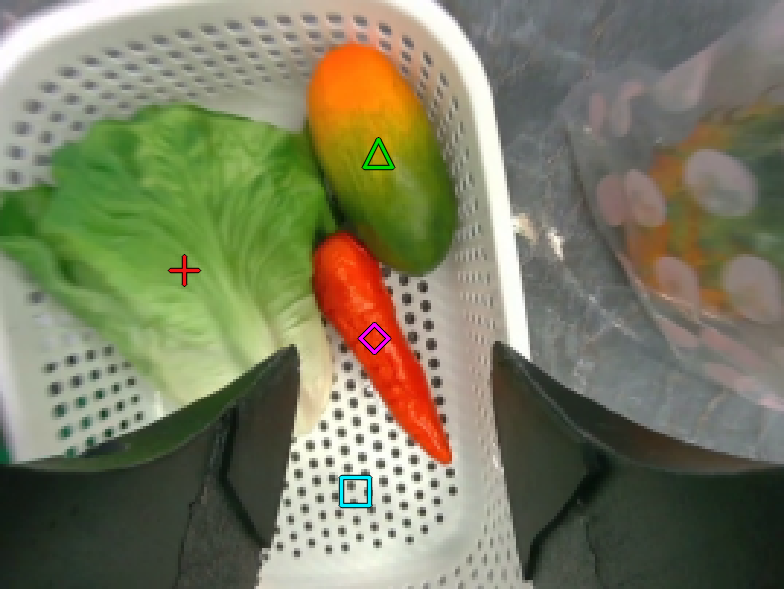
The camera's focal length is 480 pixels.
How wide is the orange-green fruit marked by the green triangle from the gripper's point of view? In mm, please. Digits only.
59
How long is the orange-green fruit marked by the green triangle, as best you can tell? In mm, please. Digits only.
119
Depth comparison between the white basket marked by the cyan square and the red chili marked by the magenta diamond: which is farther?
white basket
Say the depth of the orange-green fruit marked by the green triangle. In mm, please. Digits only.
222
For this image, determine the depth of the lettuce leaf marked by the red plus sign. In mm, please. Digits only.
204
